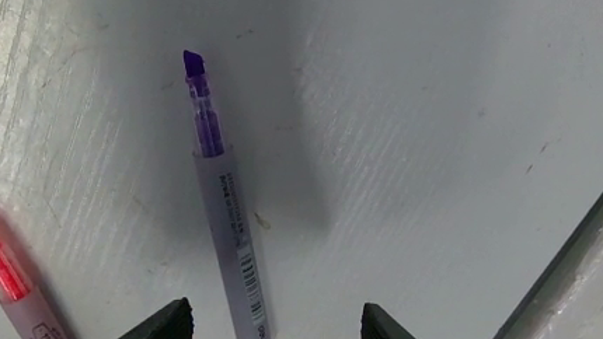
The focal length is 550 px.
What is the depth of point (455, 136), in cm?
16.4
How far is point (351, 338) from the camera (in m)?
0.199
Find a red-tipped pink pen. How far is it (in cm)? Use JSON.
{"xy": [21, 299], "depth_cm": 15.6}
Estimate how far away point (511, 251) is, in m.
0.193
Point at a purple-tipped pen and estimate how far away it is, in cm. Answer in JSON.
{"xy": [211, 144], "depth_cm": 14.4}
